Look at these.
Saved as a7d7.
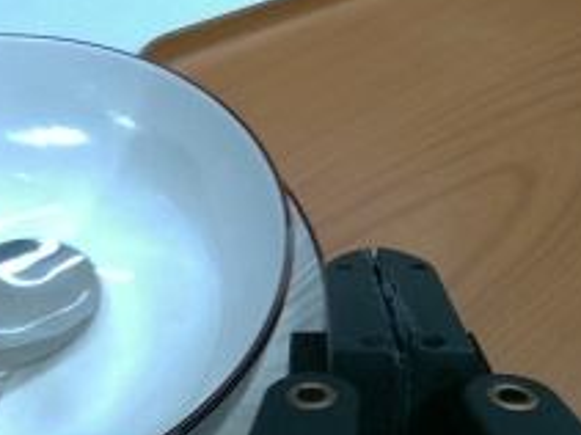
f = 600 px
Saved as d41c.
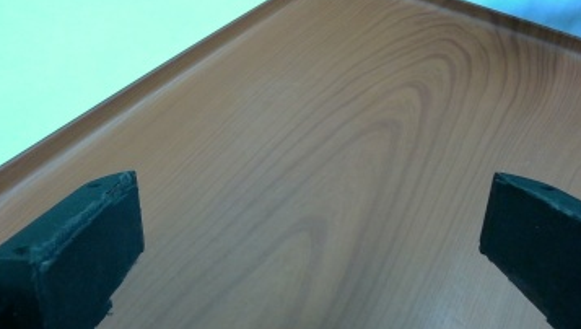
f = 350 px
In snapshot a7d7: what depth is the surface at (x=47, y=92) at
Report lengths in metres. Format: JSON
{"answer_m": 0.157}

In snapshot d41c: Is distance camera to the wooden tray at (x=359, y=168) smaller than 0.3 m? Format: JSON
{"answer": true}

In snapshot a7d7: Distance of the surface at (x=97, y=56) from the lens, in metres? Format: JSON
{"answer_m": 0.156}

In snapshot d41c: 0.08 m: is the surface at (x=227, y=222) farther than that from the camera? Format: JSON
{"answer": true}

